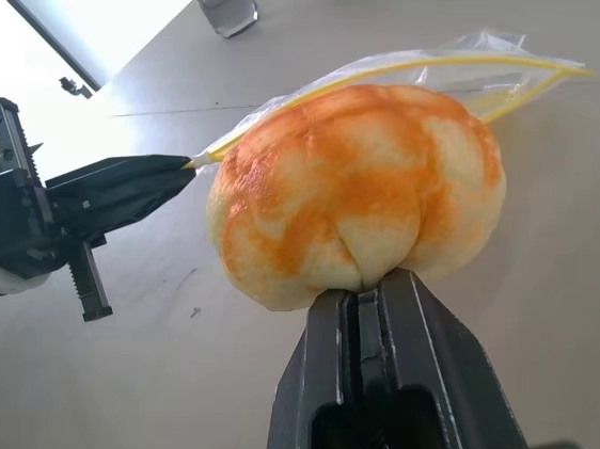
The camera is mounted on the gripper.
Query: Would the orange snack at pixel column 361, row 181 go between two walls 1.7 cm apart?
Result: No.
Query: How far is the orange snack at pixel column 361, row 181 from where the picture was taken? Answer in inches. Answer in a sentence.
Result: The estimated depth of the orange snack at pixel column 361, row 181 from the camera is 3.1 in.
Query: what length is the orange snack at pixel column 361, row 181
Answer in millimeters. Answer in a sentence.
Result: The longest side of the orange snack at pixel column 361, row 181 is approximately 67 mm.
